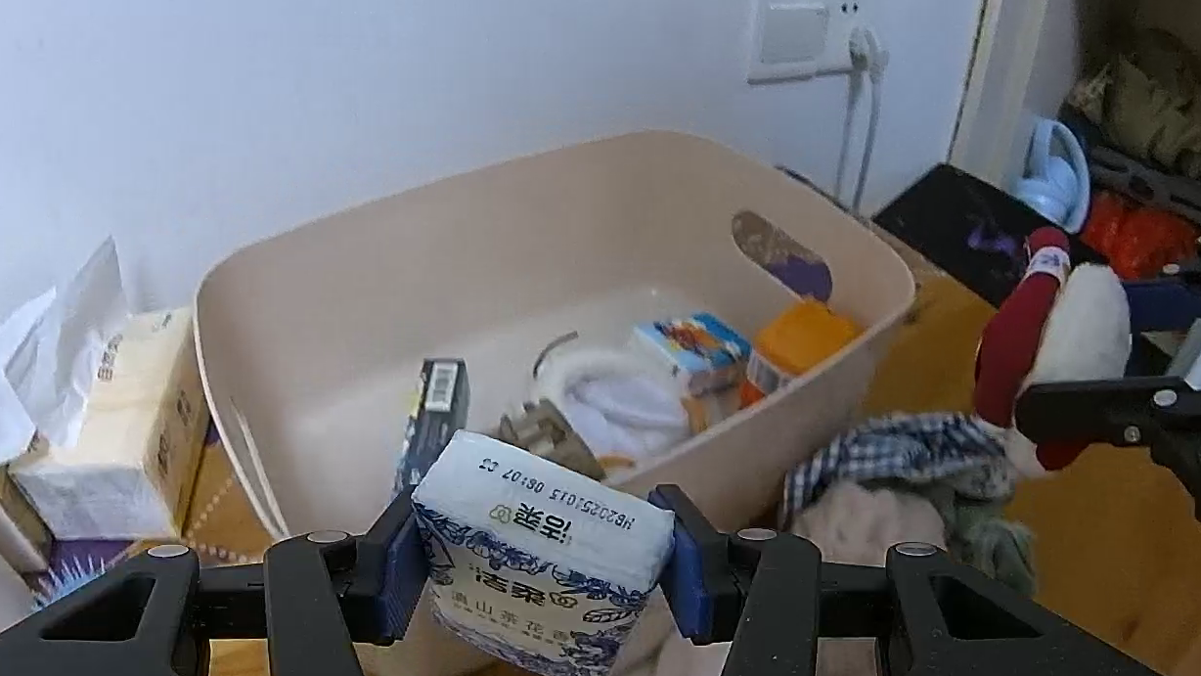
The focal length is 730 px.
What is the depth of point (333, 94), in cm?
41.0
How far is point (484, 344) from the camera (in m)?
0.43
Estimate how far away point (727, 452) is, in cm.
25.0
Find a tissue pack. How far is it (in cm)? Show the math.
Location: (543, 563)
Edge pixels: (416, 513), (641, 609)
Span in pixels = sqrt((641 - 416)^2 + (609 - 513)^2) = 245 px
Actual span: about 4.3 cm
Distance = focal length * actual span / span in pixels = 730 * 4.3 / 245 = 12.8 cm
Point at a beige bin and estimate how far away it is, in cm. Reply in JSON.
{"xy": [320, 320], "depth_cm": 37.0}
